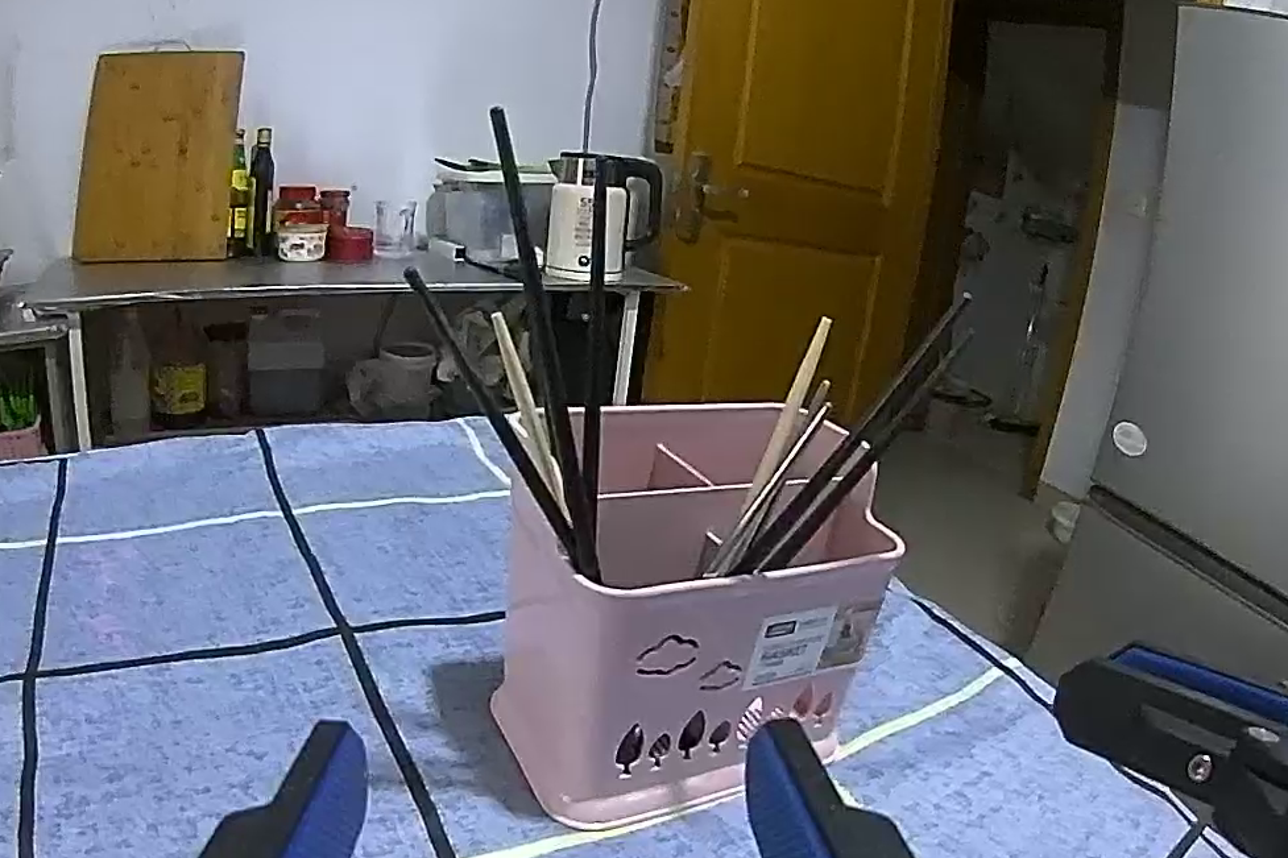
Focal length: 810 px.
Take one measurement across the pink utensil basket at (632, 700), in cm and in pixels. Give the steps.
True size ~ 17.9 cm
Edge pixels: (679, 809), (719, 405)
Apparent size = sqrt((719 - 679)**2 + (809 - 405)**2) = 406 px
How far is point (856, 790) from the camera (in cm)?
33.3
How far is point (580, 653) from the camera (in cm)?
27.9
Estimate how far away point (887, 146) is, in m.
1.722
